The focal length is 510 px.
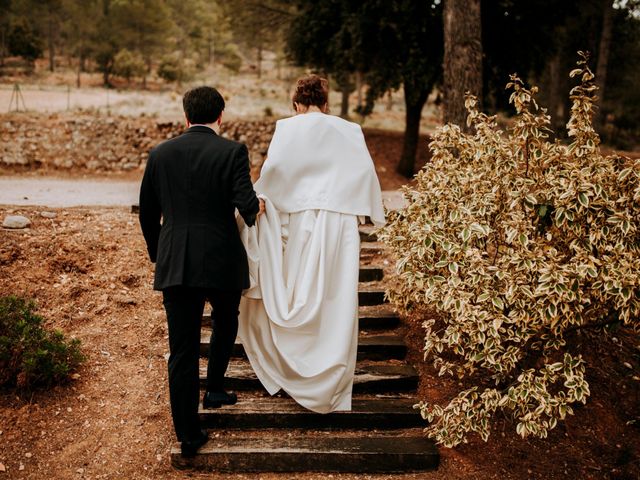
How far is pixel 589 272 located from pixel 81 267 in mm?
4606

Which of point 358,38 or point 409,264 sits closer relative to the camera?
point 409,264

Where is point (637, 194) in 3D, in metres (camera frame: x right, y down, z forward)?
(1.94, -0.28, 3.14)

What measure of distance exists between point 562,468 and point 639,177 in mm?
2205

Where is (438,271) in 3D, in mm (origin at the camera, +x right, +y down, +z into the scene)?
(938, 249, 4066)

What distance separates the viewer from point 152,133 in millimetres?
13805

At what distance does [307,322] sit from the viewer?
3549mm

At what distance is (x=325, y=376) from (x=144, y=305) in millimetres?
2303

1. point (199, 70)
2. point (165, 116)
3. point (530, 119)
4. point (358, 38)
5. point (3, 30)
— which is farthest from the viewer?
point (199, 70)

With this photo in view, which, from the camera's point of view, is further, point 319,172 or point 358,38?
point 358,38

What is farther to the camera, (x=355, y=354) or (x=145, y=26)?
(x=145, y=26)

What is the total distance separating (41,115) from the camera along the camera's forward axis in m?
13.8

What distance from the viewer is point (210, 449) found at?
3.47m

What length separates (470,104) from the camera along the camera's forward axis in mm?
3945

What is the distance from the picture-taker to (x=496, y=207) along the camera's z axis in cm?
370

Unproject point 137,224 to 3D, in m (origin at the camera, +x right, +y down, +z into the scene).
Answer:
(-2.27, -0.19, 6.38)

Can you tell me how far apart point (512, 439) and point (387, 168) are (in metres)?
10.7

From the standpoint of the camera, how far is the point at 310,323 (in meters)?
3.57

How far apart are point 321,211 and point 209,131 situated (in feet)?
3.10

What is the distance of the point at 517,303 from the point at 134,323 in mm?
3382

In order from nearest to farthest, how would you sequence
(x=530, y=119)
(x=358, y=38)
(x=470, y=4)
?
1. (x=530, y=119)
2. (x=470, y=4)
3. (x=358, y=38)

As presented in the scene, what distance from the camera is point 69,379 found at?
4.09 metres

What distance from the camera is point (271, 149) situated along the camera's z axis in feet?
12.1
